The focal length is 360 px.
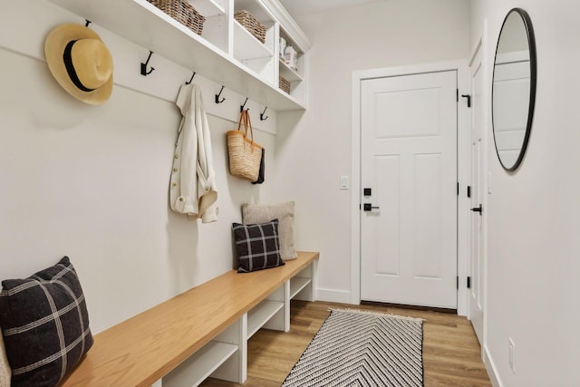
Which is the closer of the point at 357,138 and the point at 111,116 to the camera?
the point at 111,116

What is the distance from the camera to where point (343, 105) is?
3291 millimetres

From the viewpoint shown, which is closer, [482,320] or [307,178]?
[482,320]

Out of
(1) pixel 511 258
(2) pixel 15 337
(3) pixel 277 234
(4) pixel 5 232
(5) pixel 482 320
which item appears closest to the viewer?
(2) pixel 15 337

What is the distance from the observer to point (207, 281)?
241 cm

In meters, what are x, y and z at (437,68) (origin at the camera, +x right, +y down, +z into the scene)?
(1.22, -1.04, 3.02)

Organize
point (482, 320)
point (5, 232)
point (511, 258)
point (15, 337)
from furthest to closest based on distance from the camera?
1. point (482, 320)
2. point (511, 258)
3. point (5, 232)
4. point (15, 337)

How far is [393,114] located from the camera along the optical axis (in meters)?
3.16

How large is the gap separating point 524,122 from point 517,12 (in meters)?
0.48

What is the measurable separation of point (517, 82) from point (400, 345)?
1701 mm

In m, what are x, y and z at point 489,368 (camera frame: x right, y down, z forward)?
(1.09, 0.96, 2.00)

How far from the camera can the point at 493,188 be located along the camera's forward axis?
1.98 metres

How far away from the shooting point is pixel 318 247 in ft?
11.1

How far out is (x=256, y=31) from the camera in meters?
2.50

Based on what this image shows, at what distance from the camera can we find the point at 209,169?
206cm

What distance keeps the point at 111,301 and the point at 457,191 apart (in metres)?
2.61

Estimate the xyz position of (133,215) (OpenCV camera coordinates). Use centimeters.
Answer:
(-77, 11, 179)

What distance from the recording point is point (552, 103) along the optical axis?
1.12 m

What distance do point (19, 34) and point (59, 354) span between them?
1076mm

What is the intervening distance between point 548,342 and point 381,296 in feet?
6.99

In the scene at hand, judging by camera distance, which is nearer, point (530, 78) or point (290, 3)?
point (530, 78)

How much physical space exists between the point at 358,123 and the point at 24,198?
2573 mm

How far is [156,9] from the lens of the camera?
1485mm
